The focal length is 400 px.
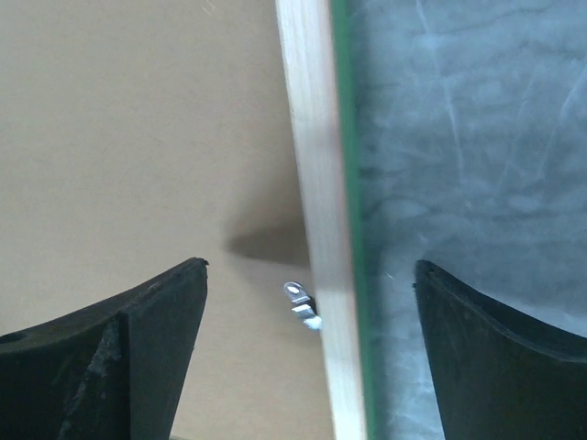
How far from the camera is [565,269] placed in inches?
5.09

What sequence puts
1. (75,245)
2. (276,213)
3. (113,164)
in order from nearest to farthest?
(276,213) → (113,164) → (75,245)

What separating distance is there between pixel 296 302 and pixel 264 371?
0.161 ft

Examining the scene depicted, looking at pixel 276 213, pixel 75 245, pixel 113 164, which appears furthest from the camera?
pixel 75 245

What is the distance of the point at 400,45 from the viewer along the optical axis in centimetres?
12.0

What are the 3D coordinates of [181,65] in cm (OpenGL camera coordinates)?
(-4.1, 5.7, -15.0)

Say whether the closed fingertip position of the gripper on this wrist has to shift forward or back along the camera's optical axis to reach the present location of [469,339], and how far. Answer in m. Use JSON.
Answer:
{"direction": "back", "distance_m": 0.057}

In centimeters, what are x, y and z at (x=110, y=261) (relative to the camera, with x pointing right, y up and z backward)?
(-9.3, -2.1, -21.0)

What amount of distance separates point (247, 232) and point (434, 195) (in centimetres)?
7.8

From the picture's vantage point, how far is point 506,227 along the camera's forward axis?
0.430 feet

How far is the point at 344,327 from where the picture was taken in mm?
158

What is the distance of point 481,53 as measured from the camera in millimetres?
113

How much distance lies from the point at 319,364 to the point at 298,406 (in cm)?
3.3

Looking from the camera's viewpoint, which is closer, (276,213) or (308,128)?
(308,128)

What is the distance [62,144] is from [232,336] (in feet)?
0.390

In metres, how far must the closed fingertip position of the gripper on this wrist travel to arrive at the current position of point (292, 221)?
0.022

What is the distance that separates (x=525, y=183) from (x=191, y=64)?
124 millimetres

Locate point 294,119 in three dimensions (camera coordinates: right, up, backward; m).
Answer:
(0.001, 0.034, -0.134)

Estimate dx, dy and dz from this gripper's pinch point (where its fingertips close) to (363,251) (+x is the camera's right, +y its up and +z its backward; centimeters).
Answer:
(2.1, 0.6, -0.6)

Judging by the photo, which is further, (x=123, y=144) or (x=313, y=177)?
(x=123, y=144)

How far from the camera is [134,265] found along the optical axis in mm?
205

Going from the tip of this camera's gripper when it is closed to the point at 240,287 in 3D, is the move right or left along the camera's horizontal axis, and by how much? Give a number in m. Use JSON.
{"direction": "left", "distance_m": 0.030}

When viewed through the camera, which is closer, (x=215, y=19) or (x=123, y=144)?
(x=215, y=19)

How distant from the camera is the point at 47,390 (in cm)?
6.8

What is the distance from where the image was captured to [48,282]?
23.7 cm

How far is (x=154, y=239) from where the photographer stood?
0.193 m

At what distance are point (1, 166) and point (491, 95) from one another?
226mm
